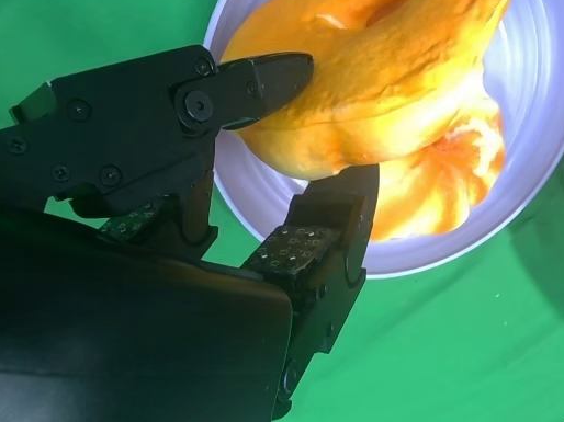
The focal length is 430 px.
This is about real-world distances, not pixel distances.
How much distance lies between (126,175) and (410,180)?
13.7 centimetres

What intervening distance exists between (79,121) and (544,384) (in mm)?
391

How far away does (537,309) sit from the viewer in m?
0.30

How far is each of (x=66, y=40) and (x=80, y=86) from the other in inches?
4.77

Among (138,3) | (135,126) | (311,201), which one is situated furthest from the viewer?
(138,3)

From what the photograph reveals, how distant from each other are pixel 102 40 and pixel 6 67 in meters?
0.04

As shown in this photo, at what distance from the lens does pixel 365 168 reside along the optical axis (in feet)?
0.52

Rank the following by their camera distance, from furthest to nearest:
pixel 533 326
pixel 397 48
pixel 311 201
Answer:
pixel 533 326, pixel 311 201, pixel 397 48

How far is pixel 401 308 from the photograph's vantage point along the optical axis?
282 mm

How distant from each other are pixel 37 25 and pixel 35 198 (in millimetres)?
136

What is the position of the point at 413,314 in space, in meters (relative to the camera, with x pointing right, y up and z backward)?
(0.089, -0.070, -0.286)

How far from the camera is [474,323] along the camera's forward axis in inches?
11.72

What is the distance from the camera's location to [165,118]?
0.10m

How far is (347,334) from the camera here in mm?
286

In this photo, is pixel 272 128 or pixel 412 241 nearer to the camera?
pixel 272 128

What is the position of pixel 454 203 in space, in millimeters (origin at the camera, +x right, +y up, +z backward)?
(85, 4, -206)

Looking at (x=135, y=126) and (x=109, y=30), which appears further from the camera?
(x=109, y=30)

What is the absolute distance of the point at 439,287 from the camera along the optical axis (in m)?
0.28

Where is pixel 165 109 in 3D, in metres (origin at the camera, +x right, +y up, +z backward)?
(-0.028, 0.025, -0.104)

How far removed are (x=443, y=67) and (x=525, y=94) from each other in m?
0.14

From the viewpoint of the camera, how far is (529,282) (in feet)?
0.94

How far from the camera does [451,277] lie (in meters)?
0.28

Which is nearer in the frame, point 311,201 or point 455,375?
point 311,201
